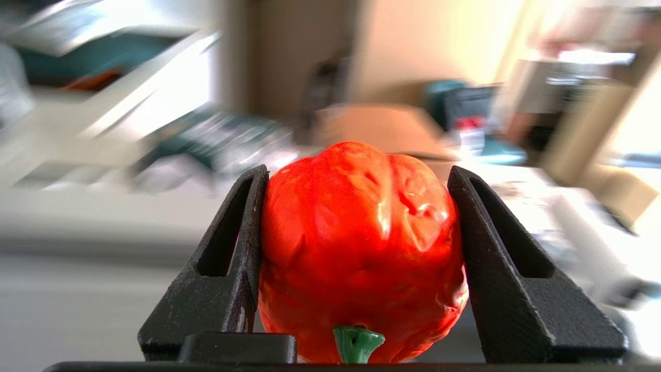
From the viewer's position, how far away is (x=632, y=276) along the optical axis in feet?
1.423
